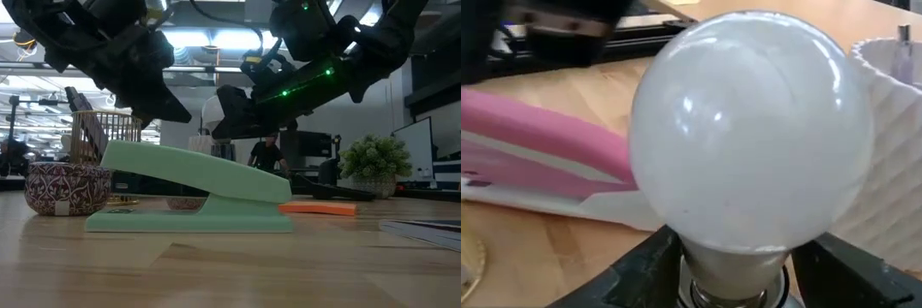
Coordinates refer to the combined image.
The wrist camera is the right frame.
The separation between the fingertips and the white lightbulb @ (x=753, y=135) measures 2.4 inches.
